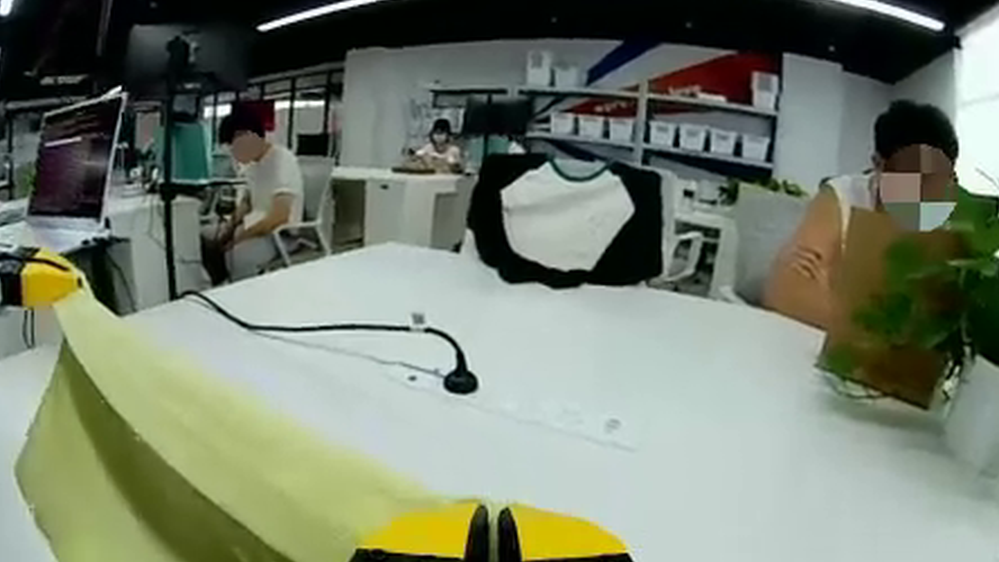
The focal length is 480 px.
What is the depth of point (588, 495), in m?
0.346
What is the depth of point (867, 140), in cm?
353.9
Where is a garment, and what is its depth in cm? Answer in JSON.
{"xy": [552, 225], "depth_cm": 109.1}
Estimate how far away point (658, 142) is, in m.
4.531
